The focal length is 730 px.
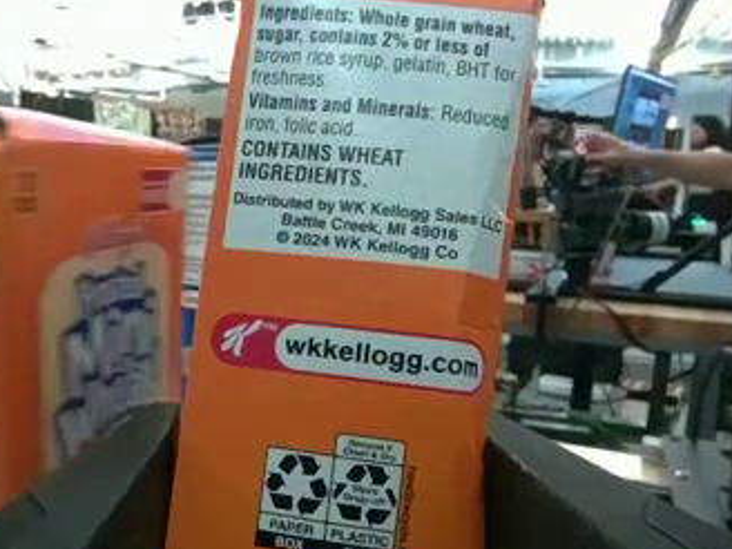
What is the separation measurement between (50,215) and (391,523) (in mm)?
73

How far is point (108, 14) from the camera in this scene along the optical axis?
15.999 feet

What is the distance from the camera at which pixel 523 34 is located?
97mm

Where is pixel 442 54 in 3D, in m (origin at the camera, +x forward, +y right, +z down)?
(0.095, 0.009, -0.028)

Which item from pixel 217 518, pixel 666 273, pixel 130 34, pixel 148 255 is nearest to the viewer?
pixel 217 518

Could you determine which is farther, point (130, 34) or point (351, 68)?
point (130, 34)

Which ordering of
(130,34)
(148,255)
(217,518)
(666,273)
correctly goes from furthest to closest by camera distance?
1. (130,34)
2. (666,273)
3. (148,255)
4. (217,518)

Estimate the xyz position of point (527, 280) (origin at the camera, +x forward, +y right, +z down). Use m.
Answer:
(1.716, 0.358, 0.015)

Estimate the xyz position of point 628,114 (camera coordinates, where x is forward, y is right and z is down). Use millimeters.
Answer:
(2916, 966, -595)

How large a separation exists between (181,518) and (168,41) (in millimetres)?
5461

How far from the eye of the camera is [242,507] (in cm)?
8.8

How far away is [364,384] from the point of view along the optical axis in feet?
0.296

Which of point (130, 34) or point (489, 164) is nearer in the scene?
point (489, 164)

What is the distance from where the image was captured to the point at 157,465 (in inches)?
3.29

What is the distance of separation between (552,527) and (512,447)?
14 mm

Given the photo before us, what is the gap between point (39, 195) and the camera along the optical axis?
11.2 centimetres

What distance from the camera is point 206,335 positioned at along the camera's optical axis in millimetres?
91

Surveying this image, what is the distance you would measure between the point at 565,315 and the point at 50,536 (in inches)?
61.33

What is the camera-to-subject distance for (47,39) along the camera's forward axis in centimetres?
477.3

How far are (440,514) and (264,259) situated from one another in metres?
0.038

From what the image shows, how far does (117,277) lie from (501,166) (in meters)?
0.081

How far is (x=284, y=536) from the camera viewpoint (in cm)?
8.8

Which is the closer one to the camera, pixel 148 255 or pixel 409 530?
pixel 409 530
